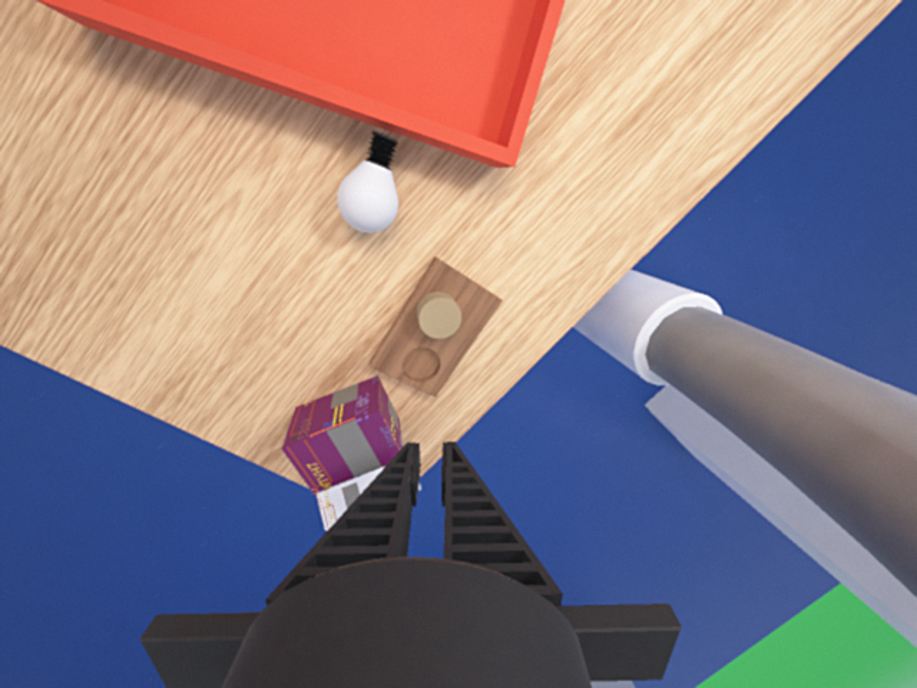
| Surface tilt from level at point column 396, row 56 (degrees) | 0° |
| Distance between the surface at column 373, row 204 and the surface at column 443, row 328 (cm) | 9.7 cm |
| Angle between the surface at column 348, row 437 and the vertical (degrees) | 90° |
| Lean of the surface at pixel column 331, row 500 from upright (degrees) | 46° |
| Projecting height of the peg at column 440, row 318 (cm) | 1.6 cm |
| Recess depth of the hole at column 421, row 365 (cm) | 0.6 cm |
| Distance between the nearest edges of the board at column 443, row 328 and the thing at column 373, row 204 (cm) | 4.1 cm |
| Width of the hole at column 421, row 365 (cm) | 3.1 cm |
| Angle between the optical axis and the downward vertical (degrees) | 27° |
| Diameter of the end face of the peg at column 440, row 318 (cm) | 3.1 cm |
